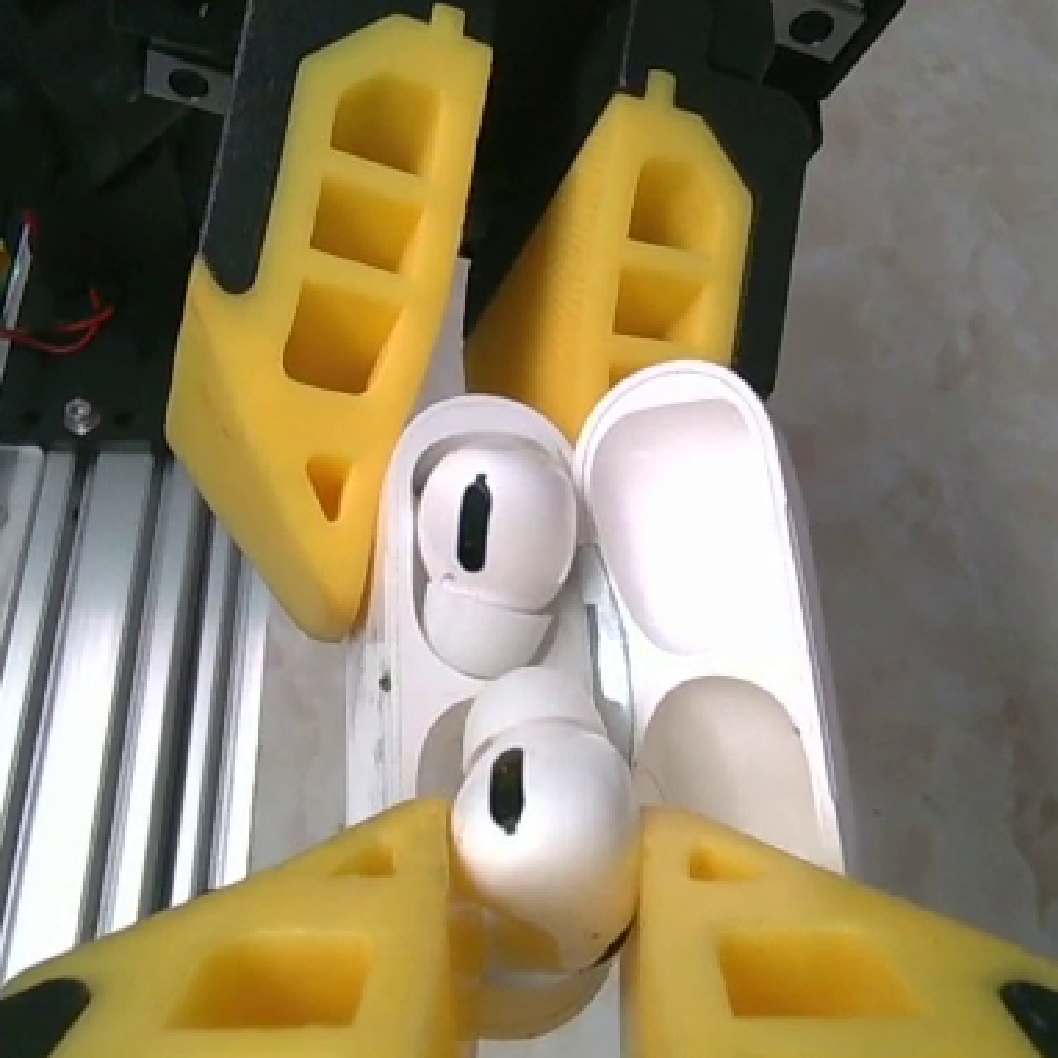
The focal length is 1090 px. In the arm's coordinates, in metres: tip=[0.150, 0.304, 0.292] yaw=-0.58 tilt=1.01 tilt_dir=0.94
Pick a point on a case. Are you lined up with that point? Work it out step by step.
Case: pixel (699, 488)
Where the gripper would land if lowered straight down: (550, 869)
Offset right in the picture ≈ 0.013 m
Offset up in the picture ≈ 0.033 m
Picture right, in the arm's axes = (cos(yaw), sin(yaw)) = (cos(-0.58), sin(-0.58)) = (0.836, -0.548)
Picture up, in the arm's axes = (-sin(yaw), cos(yaw)) = (0.548, 0.836)
Move = offset right × picture right + offset up × picture up = 0.013 × (0.836, -0.548) + 0.033 × (0.548, 0.836) = (0.029, 0.020) m
Goal = tip + move = (0.150, 0.304) + (0.029, 0.020) = (0.179, 0.324) m
Distance to move = √(0.029² + 0.020²) = 0.035 m
Lined up (within 0.02 m)? 0.035 ≥ 0.02, so no
